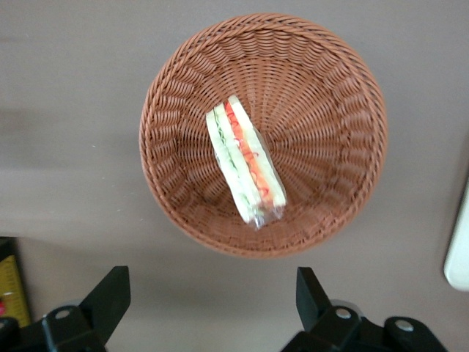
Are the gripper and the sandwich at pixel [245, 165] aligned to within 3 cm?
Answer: No.
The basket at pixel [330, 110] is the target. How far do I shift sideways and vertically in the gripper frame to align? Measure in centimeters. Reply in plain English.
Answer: The sideways and vertical offset from the gripper's axis to the basket at pixel [330, 110] is 13.3 cm to the right and 10.6 cm up.
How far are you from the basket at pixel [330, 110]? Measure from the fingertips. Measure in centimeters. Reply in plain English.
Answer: The distance from the fingertips to the basket at pixel [330, 110] is 27.9 cm.
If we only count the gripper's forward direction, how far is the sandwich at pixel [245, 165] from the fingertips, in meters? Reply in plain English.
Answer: Counting only the direction the gripper points, the sandwich at pixel [245, 165] is ahead of the jaw tips by 0.145 m.
